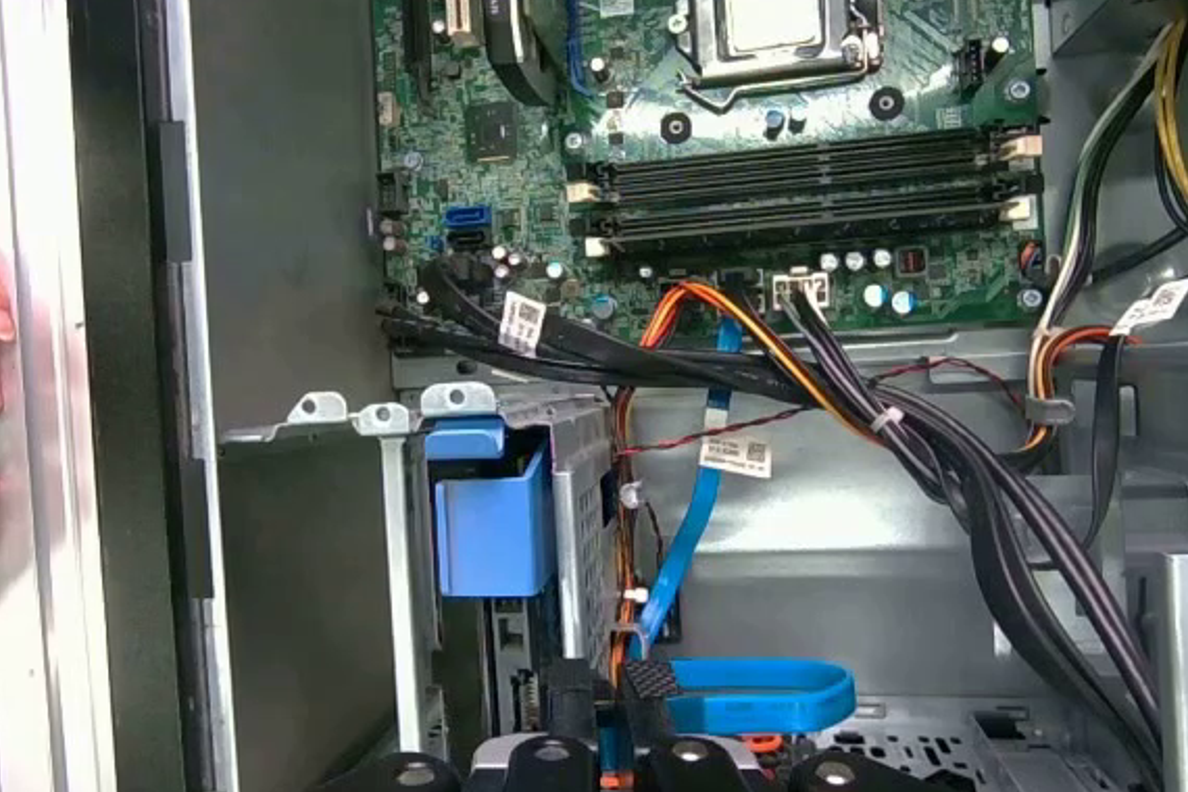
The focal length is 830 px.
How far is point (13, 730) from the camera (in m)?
0.405
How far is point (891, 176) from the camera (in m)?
0.288
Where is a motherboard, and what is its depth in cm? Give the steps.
Position in the image: (755, 82)
Opposite edges: (378, 103), (1043, 103)
Size in pixels = 1043 − 378 = 665 px
Actual size ≈ 24.7 cm
Distance = focal length × actual size / size in pixels = 830 × 24.7 / 665 = 30.8 cm
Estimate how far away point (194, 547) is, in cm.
18.7
